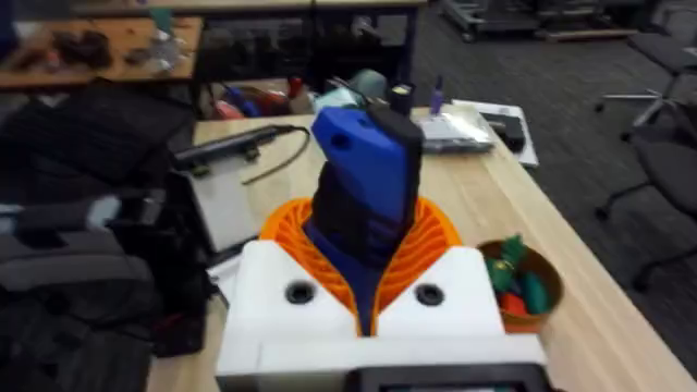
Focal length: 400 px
What is the true 3D distance from the spot at pixel (x=375, y=192) to the spot at pixel (x=525, y=23)? Use feet.
15 feet
Estimate depth: the spot at pixel (x=569, y=174). Use feet.
I'd estimate 8 feet.
What's the straight distance from the spot at pixel (x=438, y=321) over to the spot at pixel (x=569, y=174)? Use feet.
My estimate is 8 feet.
closer one? the spot at pixel (x=681, y=159) / the spot at pixel (x=219, y=44)
That would be the spot at pixel (x=681, y=159).
So how far away from us is the spot at pixel (x=574, y=169) in this picture? Use feet.
I'd say 8 feet.
